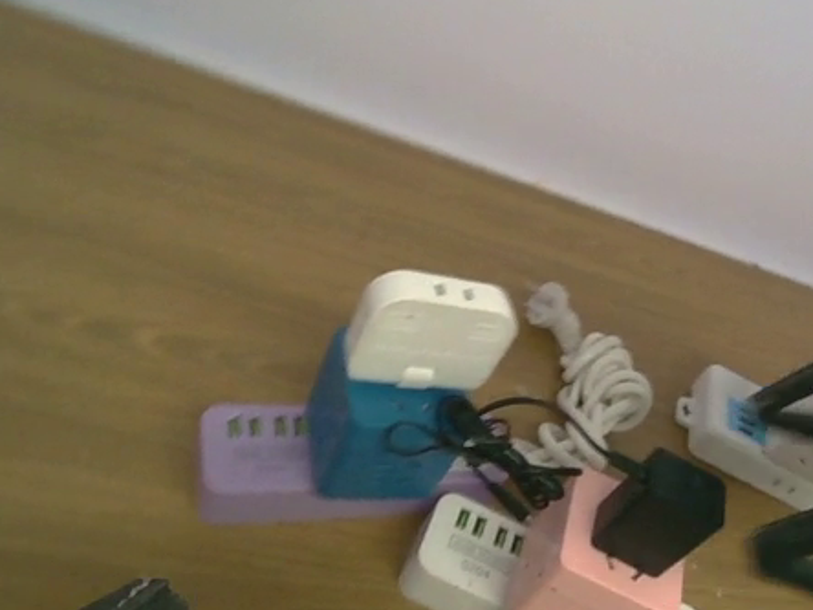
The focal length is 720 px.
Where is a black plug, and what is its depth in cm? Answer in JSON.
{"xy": [665, 511], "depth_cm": 28.1}
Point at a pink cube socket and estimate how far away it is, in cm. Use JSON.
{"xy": [575, 596], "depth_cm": 30.6}
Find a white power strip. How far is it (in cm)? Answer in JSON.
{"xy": [456, 568], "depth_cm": 34.5}
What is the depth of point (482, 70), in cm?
61.5
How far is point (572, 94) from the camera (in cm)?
63.7
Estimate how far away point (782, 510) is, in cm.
52.1
